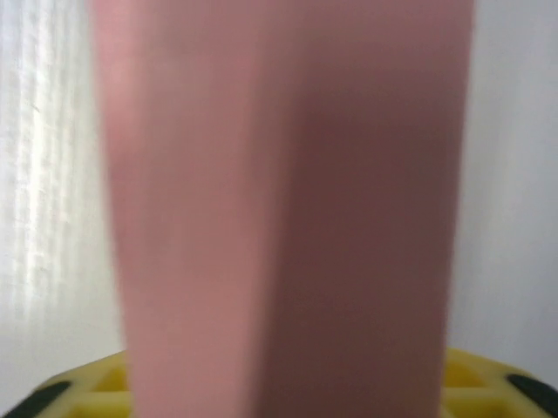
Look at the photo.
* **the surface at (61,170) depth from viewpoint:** 12.0 cm.
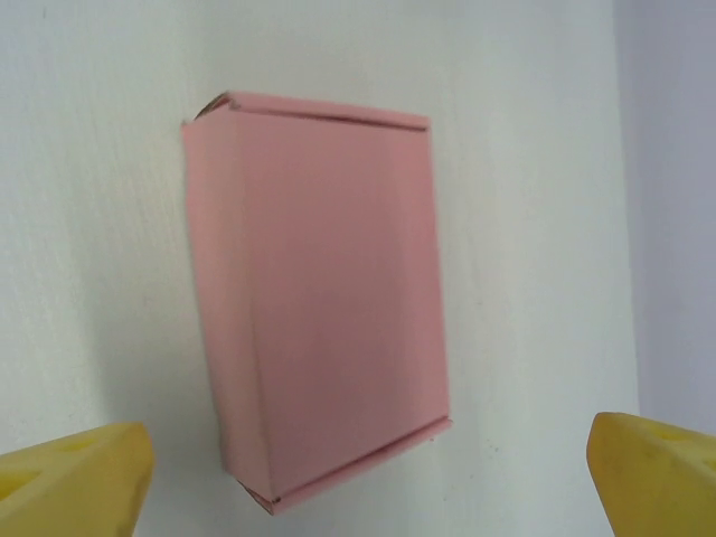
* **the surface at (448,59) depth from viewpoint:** 27.2 cm.
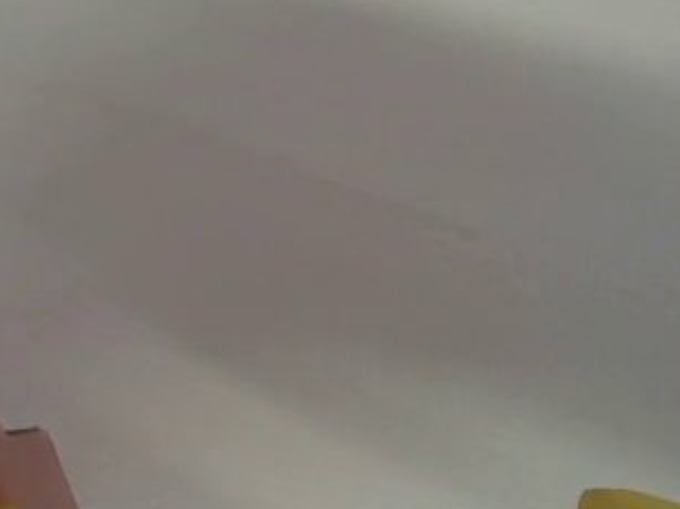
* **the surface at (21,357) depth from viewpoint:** 29.2 cm.
